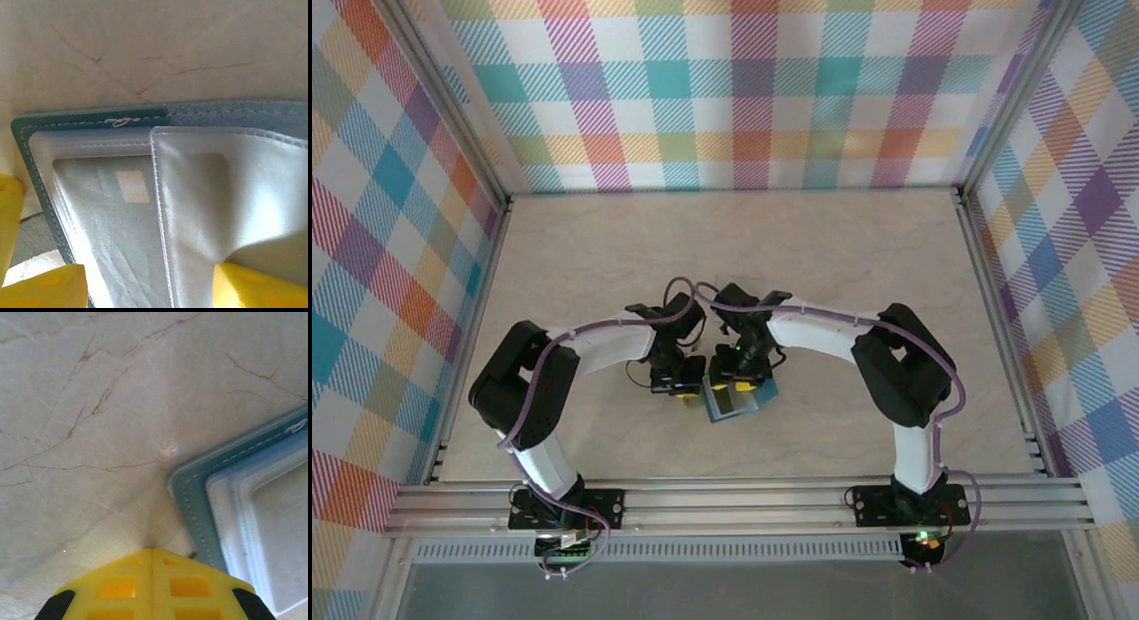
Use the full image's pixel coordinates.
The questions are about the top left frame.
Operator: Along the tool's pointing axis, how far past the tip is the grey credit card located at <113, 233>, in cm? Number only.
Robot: 1.8
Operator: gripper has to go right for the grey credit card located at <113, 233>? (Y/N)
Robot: N.
